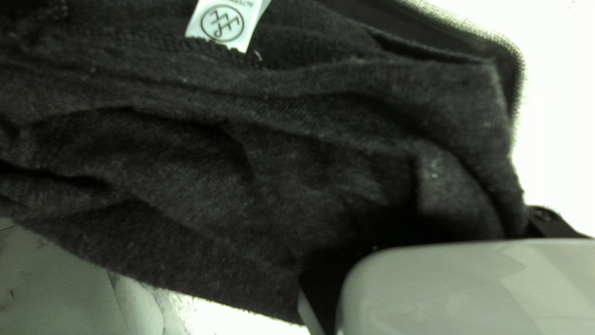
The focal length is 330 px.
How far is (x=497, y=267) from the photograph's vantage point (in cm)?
7.6

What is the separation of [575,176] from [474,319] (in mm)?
358

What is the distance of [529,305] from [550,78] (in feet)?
1.191

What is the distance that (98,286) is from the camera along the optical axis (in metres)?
0.281

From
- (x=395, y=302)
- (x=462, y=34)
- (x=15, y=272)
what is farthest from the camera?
(x=15, y=272)

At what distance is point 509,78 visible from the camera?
224mm

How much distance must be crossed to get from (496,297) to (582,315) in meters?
0.015

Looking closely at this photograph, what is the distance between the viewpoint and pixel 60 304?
276 millimetres

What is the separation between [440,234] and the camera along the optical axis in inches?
4.20

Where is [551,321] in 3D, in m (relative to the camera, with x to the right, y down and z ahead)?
(0.048, 0.027, 0.064)

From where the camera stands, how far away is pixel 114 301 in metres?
0.281

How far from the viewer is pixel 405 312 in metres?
0.069

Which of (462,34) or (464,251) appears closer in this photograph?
(464,251)

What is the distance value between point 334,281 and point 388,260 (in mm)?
26

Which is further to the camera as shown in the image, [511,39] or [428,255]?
[511,39]

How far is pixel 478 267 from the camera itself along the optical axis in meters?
0.076

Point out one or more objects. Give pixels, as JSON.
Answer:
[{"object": "sweatshirt", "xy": [279, 155]}]

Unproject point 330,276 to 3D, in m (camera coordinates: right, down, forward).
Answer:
(0.010, 0.030, 0.103)
